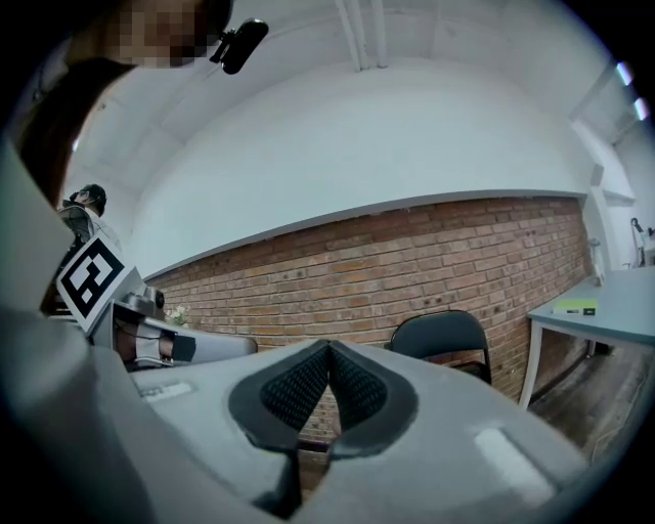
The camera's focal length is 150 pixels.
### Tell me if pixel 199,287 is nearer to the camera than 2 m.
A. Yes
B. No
A

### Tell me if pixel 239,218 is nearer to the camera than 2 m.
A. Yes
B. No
A

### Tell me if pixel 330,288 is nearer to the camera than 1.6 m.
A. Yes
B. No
A

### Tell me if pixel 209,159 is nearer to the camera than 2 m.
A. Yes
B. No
A

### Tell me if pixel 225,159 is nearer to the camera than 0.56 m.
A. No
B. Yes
A

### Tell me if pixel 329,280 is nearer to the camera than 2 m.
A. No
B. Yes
B

